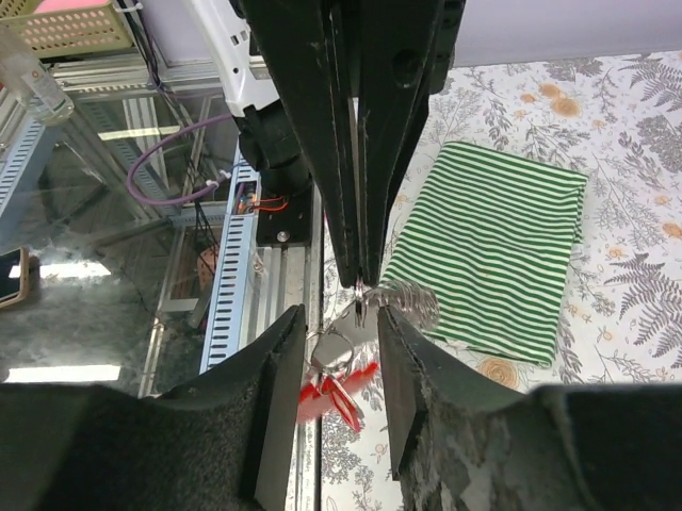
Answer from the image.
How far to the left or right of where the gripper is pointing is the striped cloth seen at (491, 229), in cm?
17.7 cm to the right to line up with the striped cloth seen at (491, 229).
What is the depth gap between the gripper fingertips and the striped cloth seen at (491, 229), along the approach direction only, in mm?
About 270 mm along the axis.
